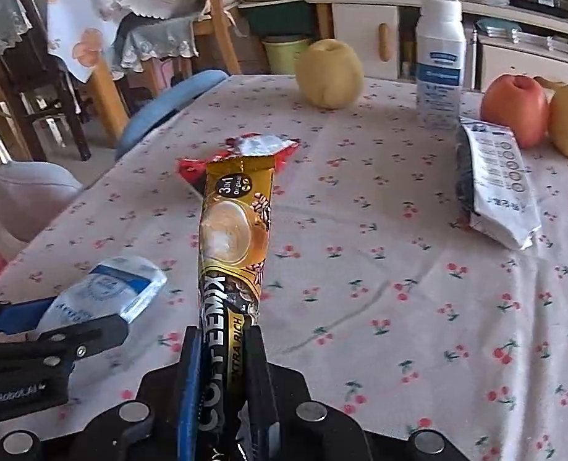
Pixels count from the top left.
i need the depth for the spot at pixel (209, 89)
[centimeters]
53.9 centimeters
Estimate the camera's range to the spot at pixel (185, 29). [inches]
50.4 inches
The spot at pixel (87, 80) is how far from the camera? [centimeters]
122.1 centimeters
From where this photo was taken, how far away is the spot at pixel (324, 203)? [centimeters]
29.7 centimeters
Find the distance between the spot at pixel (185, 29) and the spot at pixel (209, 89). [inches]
37.9 inches
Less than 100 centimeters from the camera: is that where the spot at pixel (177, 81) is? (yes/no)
No
